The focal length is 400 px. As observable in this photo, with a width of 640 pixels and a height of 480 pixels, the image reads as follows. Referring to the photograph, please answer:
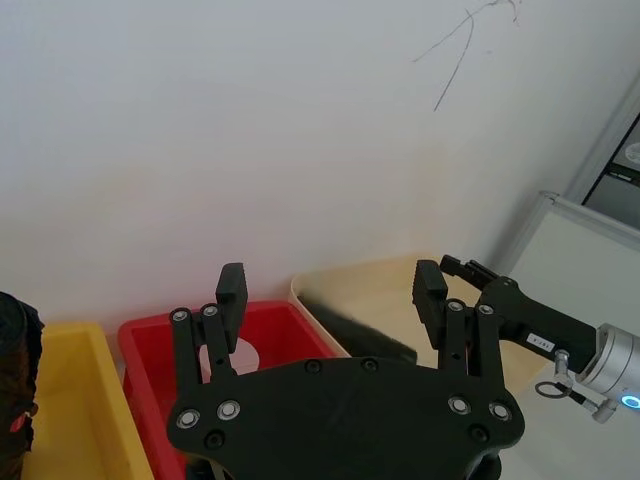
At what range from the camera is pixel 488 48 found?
1.640ft

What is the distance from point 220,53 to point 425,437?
0.29 metres

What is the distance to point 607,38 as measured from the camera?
725 millimetres

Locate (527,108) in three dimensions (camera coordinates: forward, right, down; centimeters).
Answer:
(67.1, 35.8, -22.8)

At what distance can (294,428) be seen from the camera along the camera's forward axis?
0.10 meters

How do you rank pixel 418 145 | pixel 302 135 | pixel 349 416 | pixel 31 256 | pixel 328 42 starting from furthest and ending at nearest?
1. pixel 418 145
2. pixel 302 135
3. pixel 328 42
4. pixel 31 256
5. pixel 349 416

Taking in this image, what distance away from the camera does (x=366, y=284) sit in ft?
2.05

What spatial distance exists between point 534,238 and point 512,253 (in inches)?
2.65

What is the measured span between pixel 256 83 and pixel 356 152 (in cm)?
16.2

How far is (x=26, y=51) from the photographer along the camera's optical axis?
0.22 metres

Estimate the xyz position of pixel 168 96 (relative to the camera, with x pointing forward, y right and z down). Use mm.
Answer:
(282, -109, -104)

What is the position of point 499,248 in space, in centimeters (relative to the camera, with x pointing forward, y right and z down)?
(101.0, 46.4, 1.9)

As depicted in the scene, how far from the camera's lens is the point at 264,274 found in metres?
0.45

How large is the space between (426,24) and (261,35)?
20.2 centimetres

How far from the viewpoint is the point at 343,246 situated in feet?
1.75

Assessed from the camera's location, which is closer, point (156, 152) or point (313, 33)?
point (156, 152)

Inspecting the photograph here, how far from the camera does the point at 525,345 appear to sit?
0.33 m

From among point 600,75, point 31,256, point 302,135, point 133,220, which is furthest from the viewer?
point 600,75

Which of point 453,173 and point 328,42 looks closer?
point 328,42

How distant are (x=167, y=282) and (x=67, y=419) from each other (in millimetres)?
133

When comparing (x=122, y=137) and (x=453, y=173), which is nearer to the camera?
(x=122, y=137)

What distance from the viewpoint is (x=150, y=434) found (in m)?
0.28

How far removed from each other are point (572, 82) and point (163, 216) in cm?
78.3
